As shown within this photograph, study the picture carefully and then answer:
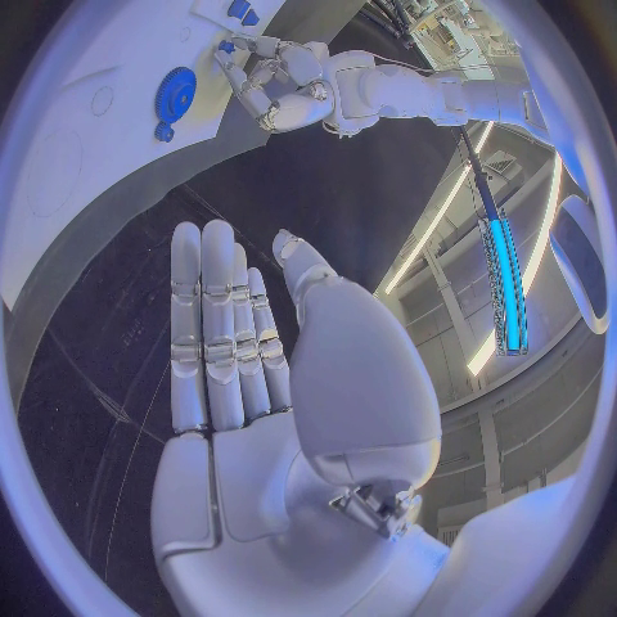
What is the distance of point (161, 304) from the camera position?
540 millimetres

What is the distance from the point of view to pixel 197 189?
746 millimetres

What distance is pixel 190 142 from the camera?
7.98 inches

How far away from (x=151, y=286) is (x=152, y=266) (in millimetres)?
67

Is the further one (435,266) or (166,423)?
(435,266)

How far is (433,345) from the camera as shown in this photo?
7.518ft

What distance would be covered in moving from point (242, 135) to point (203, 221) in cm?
51.8

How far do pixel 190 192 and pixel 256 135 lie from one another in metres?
0.527

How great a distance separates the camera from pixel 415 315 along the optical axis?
272.3 cm

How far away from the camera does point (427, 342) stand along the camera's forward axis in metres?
2.413

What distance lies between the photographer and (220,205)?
2.673 ft

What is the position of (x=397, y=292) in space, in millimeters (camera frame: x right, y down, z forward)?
(1865, -236, 3108)

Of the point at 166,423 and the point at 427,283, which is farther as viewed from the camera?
the point at 427,283

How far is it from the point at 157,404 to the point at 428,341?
10.649 feet

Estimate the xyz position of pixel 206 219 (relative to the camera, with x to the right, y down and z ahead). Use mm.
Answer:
(-497, -365, 773)

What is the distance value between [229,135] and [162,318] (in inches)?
21.80

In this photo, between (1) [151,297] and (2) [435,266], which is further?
(2) [435,266]

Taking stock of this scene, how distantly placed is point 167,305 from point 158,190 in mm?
480

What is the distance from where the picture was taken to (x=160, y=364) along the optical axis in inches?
19.30

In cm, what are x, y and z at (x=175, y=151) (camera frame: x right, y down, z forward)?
(-19.7, -19.4, 18.4)

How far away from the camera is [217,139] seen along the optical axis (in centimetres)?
27.6
